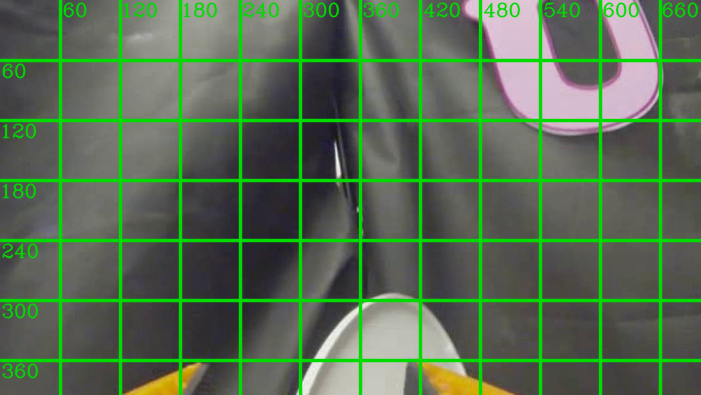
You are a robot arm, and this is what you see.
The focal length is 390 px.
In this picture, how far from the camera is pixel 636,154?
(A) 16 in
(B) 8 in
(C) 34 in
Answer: (A) 16 in
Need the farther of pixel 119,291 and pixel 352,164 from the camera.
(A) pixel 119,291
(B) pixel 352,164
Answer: (B) pixel 352,164
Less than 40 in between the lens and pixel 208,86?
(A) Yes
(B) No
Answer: (A) Yes
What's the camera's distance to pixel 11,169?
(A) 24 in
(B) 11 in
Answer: (B) 11 in
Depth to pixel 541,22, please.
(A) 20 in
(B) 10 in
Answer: (A) 20 in
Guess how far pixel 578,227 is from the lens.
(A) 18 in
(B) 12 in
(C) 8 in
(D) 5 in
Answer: (A) 18 in
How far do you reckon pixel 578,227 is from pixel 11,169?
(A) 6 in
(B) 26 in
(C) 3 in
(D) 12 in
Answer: (B) 26 in
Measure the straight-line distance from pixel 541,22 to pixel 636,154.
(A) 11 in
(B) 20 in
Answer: (A) 11 in
